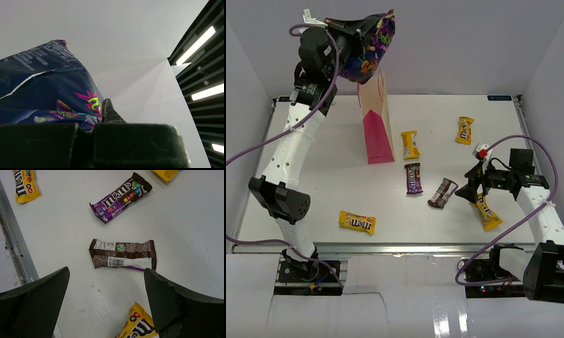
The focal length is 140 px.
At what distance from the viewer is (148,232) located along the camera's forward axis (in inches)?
11.08

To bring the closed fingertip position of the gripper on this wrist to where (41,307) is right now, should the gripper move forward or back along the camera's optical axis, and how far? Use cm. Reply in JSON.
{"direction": "back", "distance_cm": 5.7}

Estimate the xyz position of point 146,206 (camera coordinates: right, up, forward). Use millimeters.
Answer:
(75, 107, 294)

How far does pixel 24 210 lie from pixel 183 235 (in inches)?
15.07

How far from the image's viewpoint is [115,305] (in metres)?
0.261

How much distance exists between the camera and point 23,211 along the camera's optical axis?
349mm

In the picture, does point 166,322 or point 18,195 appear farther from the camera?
point 18,195

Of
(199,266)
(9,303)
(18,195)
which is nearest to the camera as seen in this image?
(9,303)

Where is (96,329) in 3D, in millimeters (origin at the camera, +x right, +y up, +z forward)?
(-30, -139, 257)

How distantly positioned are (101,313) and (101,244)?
0.135 meters

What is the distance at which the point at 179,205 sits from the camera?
28.3cm

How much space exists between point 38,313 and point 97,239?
222mm

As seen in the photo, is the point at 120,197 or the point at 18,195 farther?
the point at 18,195

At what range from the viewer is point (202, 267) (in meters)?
0.250

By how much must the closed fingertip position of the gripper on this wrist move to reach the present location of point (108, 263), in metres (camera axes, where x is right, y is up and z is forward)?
(0.000, 0.004, 0.112)

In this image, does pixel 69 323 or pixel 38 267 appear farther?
pixel 38 267

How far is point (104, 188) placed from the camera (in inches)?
12.68

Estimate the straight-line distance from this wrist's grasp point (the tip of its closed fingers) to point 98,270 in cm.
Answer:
13.5

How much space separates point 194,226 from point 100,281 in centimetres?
21.6

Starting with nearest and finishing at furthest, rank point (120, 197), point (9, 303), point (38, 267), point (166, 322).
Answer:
point (9, 303), point (166, 322), point (120, 197), point (38, 267)

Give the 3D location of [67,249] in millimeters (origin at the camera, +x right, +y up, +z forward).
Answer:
(-99, 15, 304)

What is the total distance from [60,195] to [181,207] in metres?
0.283

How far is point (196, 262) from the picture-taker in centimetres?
25.3

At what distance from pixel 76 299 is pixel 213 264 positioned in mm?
269

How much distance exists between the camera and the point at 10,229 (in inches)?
13.87

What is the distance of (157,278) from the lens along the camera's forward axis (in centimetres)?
11.1

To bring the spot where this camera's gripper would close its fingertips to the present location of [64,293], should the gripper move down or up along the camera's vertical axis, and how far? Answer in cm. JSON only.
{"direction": "down", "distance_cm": 2.1}
